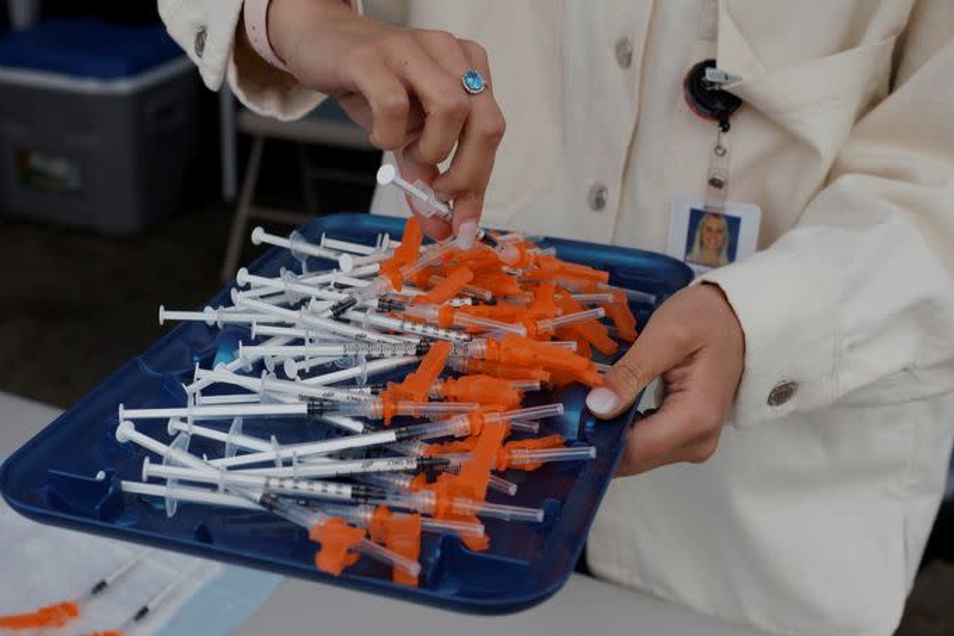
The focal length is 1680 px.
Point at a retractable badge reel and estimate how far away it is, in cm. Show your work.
Pixel: (710, 209)
Edge pixels: (710, 60), (713, 265)
Size in pixels = √((713 − 710)² + (265 − 60)²) = 205 px
Physical size ≈ 12.5 cm
Distance from the camera = focal length × physical size / size in pixels = 1680 × 12.5 / 205 = 102.4 cm
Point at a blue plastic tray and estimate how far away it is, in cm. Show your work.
Pixel: (278, 545)
Edge pixels: (3, 467), (619, 455)
Size in pixels = √((619 − 3)² + (467 − 455)²) = 616 px
Physical size ≈ 29.8 cm
Distance from the camera = focal length × physical size / size in pixels = 1680 × 29.8 / 616 = 81.3 cm
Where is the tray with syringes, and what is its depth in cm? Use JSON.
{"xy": [367, 416], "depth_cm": 88.1}
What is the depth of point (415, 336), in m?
0.94
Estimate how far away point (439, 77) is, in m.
0.86
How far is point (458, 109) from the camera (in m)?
0.86
